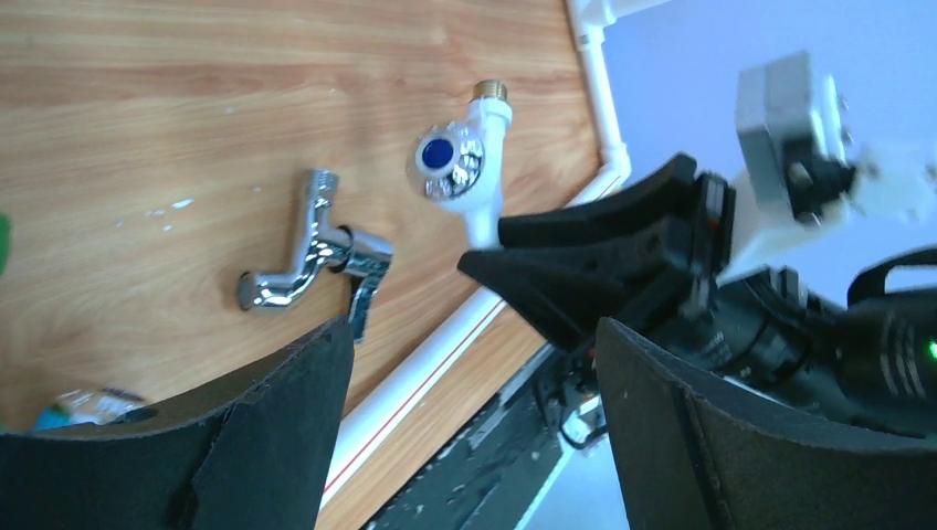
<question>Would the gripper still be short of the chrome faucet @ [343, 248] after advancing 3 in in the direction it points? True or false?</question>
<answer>True</answer>
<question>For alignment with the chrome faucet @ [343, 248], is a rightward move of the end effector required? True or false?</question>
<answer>False</answer>
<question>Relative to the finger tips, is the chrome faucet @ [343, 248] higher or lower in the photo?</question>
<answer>Higher</answer>
